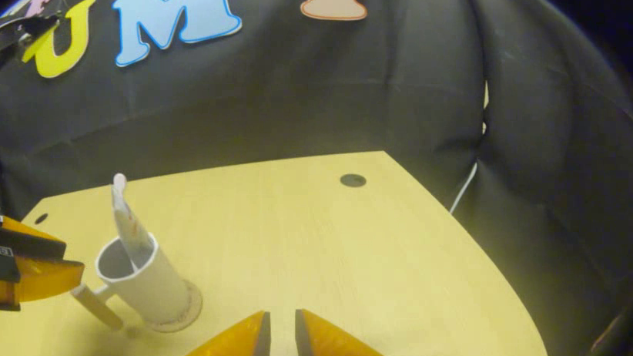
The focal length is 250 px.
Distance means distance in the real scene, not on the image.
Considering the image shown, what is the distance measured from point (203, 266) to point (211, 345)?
268 mm

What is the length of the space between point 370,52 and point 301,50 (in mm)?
174

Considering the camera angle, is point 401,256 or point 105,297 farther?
point 401,256

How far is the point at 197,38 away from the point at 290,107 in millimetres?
317

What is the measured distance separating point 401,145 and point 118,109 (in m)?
0.805

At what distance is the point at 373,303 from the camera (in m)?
0.267

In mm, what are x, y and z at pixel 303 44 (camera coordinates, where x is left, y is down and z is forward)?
(18, -368, 517)

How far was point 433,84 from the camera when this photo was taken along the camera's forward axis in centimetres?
56.6

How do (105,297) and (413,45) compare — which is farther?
(413,45)

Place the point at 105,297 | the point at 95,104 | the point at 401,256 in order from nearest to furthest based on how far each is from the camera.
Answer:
the point at 105,297 < the point at 401,256 < the point at 95,104

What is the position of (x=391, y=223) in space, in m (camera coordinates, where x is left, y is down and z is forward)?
(-0.132, 0.087, 0.409)

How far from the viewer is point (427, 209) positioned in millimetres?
444

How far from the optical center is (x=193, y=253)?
0.341 meters

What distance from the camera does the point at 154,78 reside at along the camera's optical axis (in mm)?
494

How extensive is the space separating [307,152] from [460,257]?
0.462 m

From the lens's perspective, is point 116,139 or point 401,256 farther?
point 116,139

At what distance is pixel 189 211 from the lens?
44.3cm

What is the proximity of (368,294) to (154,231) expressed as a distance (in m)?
0.394

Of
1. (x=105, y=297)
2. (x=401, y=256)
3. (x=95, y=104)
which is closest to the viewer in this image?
(x=105, y=297)

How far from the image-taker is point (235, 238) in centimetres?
37.5

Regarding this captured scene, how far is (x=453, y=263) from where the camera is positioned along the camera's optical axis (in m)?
0.320

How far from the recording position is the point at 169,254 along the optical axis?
13.10 inches

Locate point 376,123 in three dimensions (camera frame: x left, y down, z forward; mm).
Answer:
(-162, -167, 639)
